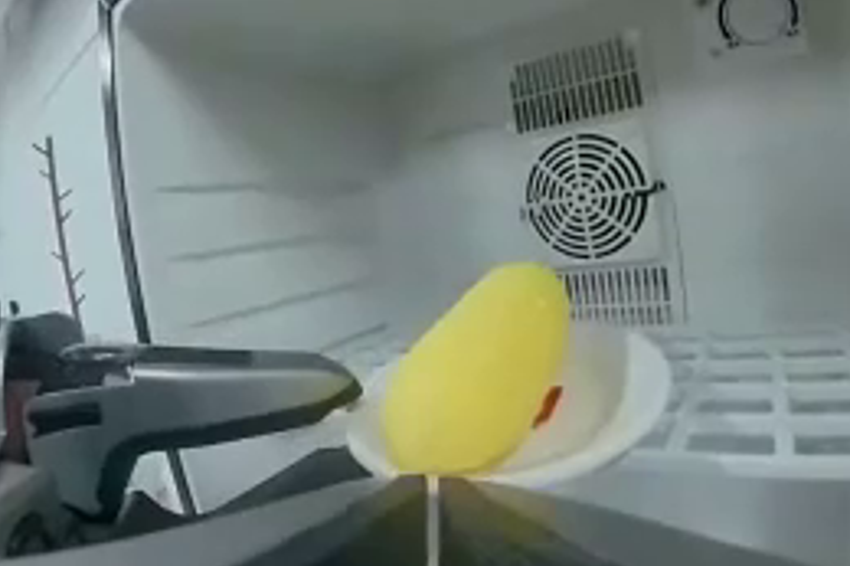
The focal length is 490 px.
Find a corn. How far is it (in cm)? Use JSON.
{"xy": [475, 364], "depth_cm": 14.2}
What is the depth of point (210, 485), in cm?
26.2
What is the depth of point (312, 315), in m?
0.340
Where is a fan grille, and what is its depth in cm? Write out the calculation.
Position in the image: (586, 191)
Opposite edges: (542, 150), (632, 240)
Span in the image = √((632 − 542)² + (240 − 150)²) = 127 px
Real span ≈ 8.3 cm
Distance from the camera = focal length × real span / span in the image = 490 × 8.3 / 127 = 32.0 cm
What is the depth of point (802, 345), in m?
0.204
